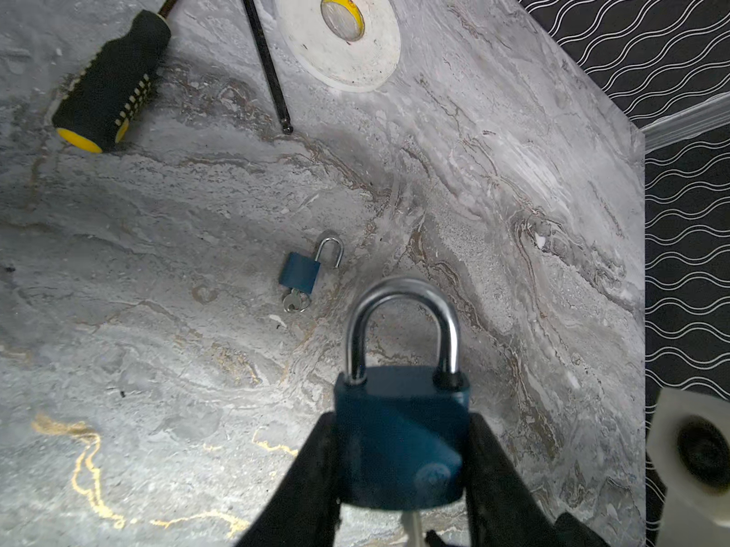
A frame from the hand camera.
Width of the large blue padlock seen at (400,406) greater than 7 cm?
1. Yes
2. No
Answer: 2
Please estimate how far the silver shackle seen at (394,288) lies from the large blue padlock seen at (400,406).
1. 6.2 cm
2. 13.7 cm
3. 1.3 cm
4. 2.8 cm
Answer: 4
